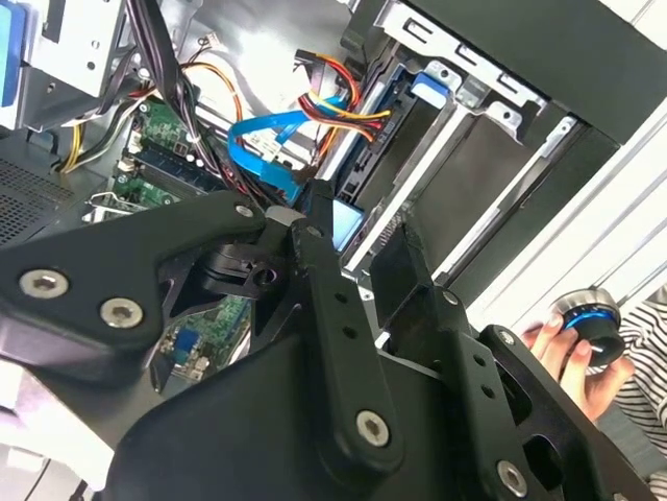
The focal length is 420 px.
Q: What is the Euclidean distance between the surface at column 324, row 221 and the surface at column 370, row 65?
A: The distance is about 19.1 cm.
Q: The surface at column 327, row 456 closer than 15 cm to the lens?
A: Yes.
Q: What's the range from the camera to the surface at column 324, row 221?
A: 12.9 cm from the camera.
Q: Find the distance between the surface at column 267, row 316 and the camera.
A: I'd estimate 11.0 cm.
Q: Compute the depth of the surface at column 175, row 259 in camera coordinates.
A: The depth is 8.3 cm.
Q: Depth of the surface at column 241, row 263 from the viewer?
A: Somewhere near 11.1 cm.
